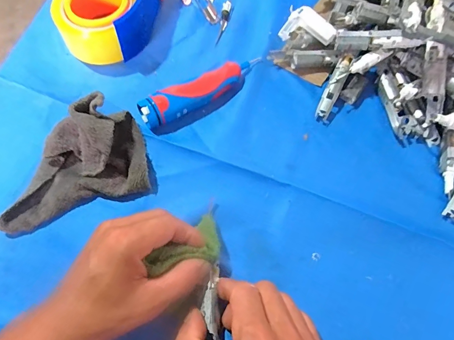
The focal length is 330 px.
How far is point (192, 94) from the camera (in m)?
0.362
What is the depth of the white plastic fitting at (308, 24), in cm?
40.2
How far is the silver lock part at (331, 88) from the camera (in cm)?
37.9
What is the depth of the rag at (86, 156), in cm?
32.1
